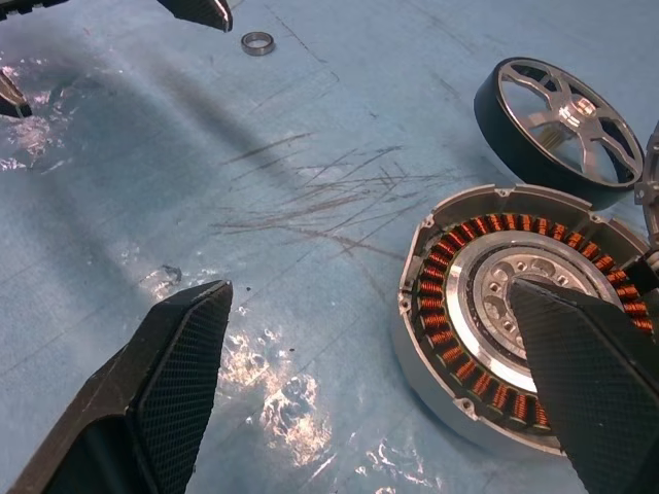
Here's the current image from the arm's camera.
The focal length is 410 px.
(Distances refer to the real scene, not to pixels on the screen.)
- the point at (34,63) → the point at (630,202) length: 0.332 meters
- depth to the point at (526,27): 0.269 meters
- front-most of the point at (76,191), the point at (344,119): the point at (76,191)
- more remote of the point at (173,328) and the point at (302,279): the point at (302,279)
